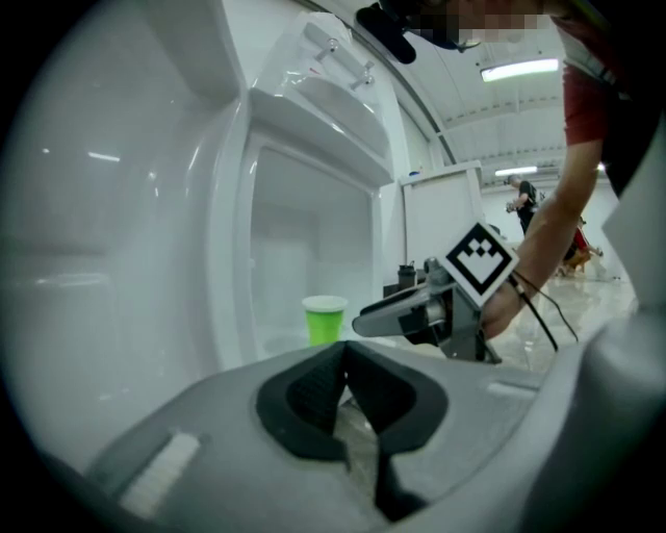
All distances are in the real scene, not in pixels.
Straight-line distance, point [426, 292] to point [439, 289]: 3 centimetres.
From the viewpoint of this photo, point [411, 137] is 164 centimetres away.
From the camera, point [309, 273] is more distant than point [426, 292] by 22 centimetres.
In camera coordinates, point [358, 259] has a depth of 33 centimetres.
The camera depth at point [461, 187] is 69 centimetres.
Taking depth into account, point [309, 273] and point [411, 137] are 235 centimetres apart.
